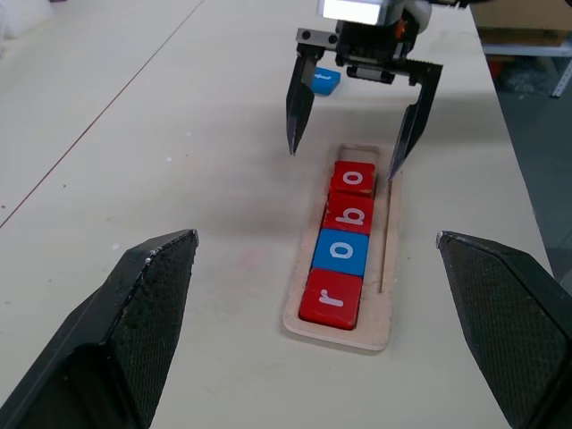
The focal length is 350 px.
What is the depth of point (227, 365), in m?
0.182
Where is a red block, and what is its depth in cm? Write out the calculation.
Position in the image: (331, 299)
Opposite edges: (304, 292), (359, 305)
Apparent size = √((359 - 304)² + (305 - 292)²) = 57 px
Actual size ≈ 3.1 cm
Distance = focal length · actual size / apparent size = 350 · 3.1 / 57 = 19.0 cm
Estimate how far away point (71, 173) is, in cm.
28.0
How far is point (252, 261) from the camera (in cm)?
22.2
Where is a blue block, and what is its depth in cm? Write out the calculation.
Position in the image: (340, 252)
Opposite edges: (316, 246), (365, 256)
Apparent size = √((365 - 316)² + (256 - 246)²) = 50 px
Actual size ≈ 3.0 cm
Distance = focal length · actual size / apparent size = 350 · 3.0 / 50 = 21.0 cm
